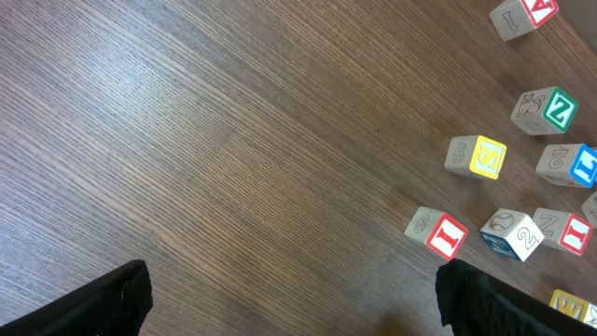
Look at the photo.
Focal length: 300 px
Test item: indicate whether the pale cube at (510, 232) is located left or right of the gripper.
right

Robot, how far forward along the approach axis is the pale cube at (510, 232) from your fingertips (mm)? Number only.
133

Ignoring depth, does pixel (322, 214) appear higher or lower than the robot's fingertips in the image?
higher

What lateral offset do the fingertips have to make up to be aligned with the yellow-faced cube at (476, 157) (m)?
right: 0.141

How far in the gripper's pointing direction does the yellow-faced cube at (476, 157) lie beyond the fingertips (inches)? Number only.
5.9

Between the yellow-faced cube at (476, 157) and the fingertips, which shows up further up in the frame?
the yellow-faced cube at (476, 157)

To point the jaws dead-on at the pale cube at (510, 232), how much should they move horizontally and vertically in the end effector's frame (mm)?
right: 178 and down: 88

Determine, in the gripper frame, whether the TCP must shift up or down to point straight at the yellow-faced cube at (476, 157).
down

